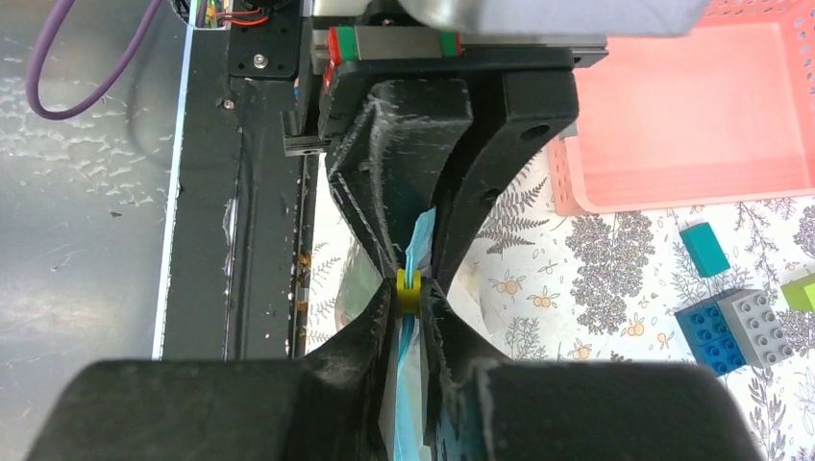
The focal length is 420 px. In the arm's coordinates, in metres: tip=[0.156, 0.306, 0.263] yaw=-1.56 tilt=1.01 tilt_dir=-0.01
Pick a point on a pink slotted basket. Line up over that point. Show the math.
Pink slotted basket: pixel (694, 136)
Going straight down, the gripper lands at: (407, 288)
Gap right in the picture: about 0.300 m
Gap up in the picture: about 0.153 m
Picture right, in the arm's axes = (cos(yaw), sin(yaw)) = (cos(-1.56), sin(-1.56)) = (0.011, -1.000)
Picture up, in the arm's axes = (-sin(yaw), cos(yaw)) = (1.000, 0.011)
Move = gap right * picture right + gap up * picture up = 0.300 * (0.011, -1.000) + 0.153 * (1.000, 0.011) = (0.156, -0.298) m
New position = tip + move = (0.156, 0.306) + (0.156, -0.298) = (0.312, 0.008) m
Length of the move = sqrt(0.156^2 + (-0.298)^2) = 0.336 m
Already lined up (within 0.02 m)? 0.336 >= 0.02, so no
